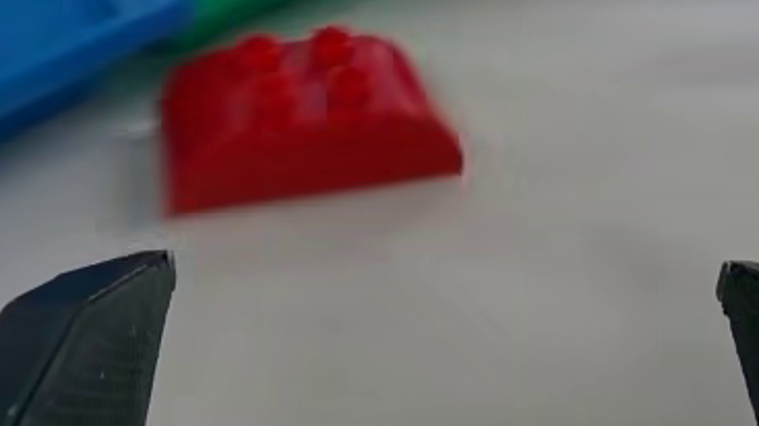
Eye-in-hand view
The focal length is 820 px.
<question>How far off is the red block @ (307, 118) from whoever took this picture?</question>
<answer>It's about 17 centimeters away.</answer>
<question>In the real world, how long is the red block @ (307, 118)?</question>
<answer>Around 6 centimeters long.</answer>
